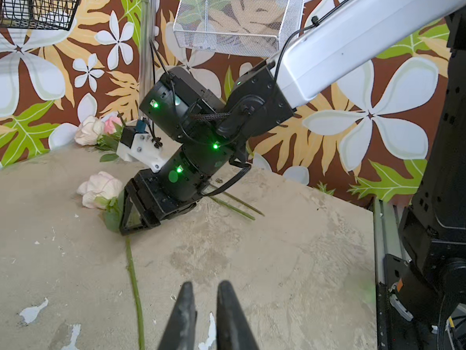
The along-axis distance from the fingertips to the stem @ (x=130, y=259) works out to 9 inches.
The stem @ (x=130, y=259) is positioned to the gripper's left.
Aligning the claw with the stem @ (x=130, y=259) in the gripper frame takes 4 inches to the left and 9 inches down.
